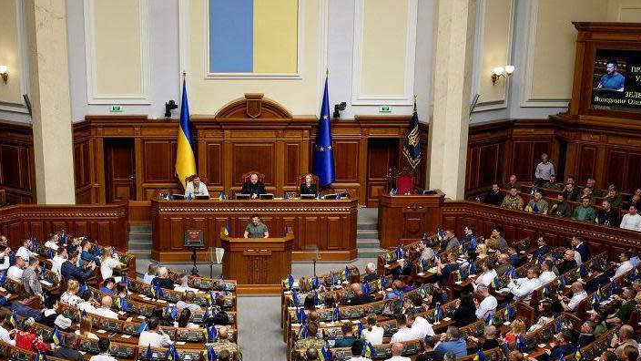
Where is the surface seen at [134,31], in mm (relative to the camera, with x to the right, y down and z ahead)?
(-4715, -3773, 18801)

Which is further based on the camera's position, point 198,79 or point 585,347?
point 198,79

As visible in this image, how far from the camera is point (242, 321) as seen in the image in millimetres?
13803

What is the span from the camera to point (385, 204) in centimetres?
1776

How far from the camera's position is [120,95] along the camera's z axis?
62.3 ft

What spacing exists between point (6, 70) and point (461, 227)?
11703 mm

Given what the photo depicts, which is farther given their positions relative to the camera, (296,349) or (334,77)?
(334,77)

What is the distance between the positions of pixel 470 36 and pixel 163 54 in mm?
7651

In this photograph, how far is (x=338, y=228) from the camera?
56.4 ft

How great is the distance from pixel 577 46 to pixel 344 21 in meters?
6.09

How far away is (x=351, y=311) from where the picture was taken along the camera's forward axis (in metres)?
12.2

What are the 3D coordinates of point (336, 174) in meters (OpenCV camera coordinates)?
(0.41, -0.15, 20.05)

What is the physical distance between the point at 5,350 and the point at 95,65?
1025 centimetres

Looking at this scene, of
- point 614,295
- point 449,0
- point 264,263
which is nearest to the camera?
point 614,295

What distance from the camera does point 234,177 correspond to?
19397 millimetres

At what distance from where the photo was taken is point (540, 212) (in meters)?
17.4

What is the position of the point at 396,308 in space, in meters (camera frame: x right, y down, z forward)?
(1.22, 2.07, 12.30)

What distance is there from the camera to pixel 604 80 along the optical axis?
19793mm

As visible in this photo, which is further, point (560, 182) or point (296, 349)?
point (560, 182)

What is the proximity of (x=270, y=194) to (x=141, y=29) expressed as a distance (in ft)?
17.9

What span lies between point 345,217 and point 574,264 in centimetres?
497

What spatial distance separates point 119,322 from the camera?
11.2 m

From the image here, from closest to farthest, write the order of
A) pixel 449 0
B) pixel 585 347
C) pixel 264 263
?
pixel 585 347 → pixel 264 263 → pixel 449 0
